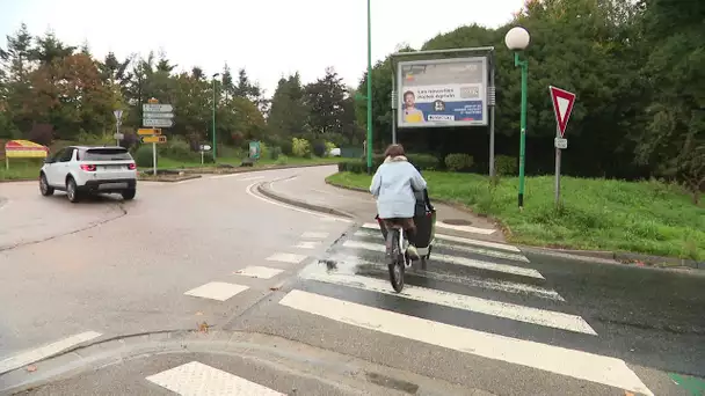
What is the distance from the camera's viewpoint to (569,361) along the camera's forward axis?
14.1ft

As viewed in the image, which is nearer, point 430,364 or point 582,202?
point 430,364

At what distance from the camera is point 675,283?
7.29 meters

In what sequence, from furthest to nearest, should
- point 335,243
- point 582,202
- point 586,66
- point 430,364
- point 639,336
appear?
1. point 586,66
2. point 582,202
3. point 335,243
4. point 639,336
5. point 430,364

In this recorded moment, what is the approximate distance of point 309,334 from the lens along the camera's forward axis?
484cm

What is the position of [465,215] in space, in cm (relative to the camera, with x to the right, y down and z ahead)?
(292, 46, 1333)

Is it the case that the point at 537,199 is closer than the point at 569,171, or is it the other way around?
the point at 537,199

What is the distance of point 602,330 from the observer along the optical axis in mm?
5102

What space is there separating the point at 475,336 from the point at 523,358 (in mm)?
565

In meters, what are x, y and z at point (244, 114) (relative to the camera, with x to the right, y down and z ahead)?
(-13.18, -10.22, 62.75)

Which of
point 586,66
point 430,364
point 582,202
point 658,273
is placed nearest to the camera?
point 430,364

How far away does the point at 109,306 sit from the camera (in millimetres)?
5582

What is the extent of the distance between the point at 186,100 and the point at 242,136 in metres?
8.85

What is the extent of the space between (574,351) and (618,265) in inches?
180

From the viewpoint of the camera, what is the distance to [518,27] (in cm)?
1186

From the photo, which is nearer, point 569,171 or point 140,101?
point 569,171

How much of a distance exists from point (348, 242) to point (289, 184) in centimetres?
1360

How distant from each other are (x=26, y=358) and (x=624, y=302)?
6.16 m

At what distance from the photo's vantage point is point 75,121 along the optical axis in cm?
4550

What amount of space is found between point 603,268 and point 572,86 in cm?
1975

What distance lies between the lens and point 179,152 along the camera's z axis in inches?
1902

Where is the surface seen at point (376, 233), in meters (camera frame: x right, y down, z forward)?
(0.50, 0.74, 10.77)

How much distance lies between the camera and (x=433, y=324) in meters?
5.14
